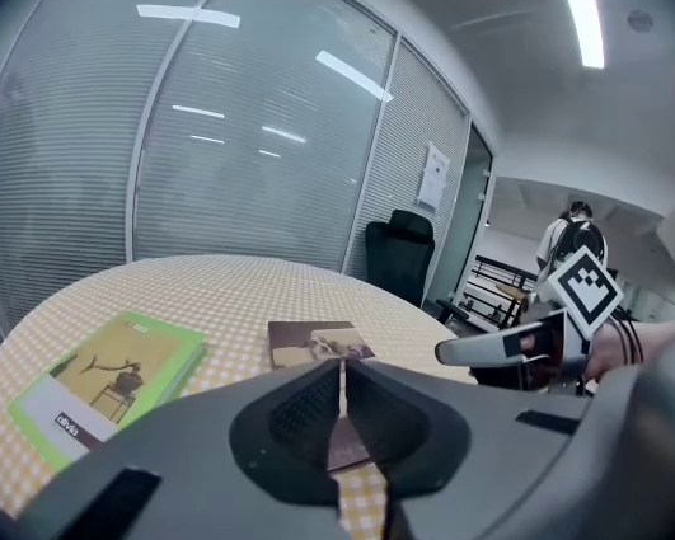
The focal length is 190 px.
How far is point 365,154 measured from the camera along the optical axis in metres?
0.98

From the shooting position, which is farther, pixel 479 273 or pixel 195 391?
pixel 479 273

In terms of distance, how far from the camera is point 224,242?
30.51 inches

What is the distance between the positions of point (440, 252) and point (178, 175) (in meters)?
2.00

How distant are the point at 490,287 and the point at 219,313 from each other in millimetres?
3039

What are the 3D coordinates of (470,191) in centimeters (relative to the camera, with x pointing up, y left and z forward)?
(102.0, -172.8, 208.5)

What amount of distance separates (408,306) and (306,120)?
0.93m

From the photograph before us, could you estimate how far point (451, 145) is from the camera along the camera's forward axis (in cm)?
134.1

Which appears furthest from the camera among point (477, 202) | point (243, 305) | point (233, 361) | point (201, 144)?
point (477, 202)

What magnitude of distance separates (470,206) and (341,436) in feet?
9.15

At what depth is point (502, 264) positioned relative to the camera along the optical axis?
209.0 cm

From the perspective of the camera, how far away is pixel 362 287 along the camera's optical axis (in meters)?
0.70

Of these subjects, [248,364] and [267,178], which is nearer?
[248,364]

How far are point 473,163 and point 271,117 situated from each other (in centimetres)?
256.1

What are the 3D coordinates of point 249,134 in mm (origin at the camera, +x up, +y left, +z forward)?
(574, 371, 667)

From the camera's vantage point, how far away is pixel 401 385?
7.2 centimetres

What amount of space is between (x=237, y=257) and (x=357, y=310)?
0.52 metres

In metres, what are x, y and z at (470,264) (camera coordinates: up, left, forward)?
(0.064, -1.770, 2.247)

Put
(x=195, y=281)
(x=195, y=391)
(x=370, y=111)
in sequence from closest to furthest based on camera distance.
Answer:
1. (x=195, y=391)
2. (x=195, y=281)
3. (x=370, y=111)

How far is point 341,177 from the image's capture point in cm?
96.2

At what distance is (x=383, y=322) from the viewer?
1.567 ft

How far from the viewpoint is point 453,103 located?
119.8cm

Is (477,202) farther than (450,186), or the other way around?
(477,202)
